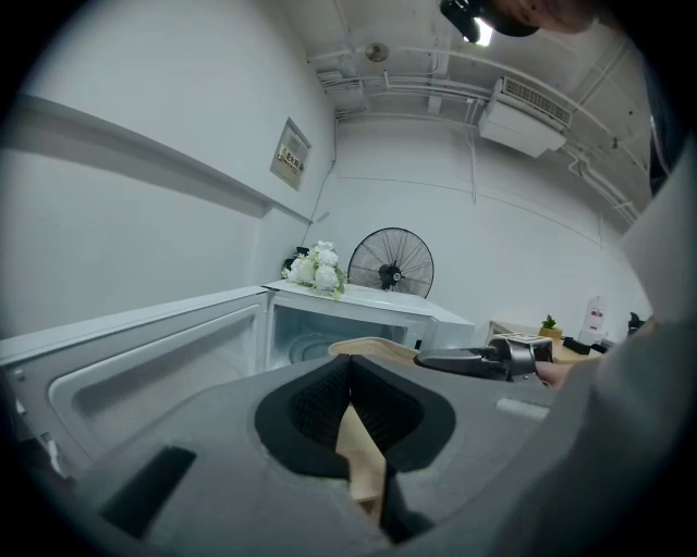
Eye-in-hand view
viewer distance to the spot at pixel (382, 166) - 1.71 m
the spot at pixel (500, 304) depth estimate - 1.43 m
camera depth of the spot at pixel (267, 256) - 1.36 m
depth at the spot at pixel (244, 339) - 0.25 m
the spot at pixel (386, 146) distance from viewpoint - 1.68 m
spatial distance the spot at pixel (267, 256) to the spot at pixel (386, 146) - 1.87 m
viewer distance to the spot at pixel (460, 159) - 1.49 m
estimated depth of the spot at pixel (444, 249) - 1.58 m
